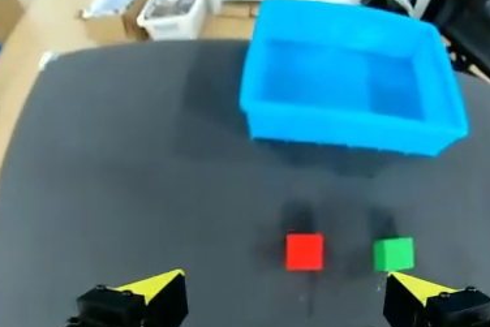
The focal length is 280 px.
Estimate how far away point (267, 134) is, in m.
0.285
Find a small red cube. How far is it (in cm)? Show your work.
Position in the image: (304, 249)
Edges: (284, 252), (322, 252)
Span in pixels = 322 - 284 = 38 px
Physical span ~ 3.3 cm
Distance from the camera = focal length * physical span / span in pixels = 280 * 3.3 / 38 = 24.3 cm
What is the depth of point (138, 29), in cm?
116.4
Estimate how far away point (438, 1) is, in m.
1.076
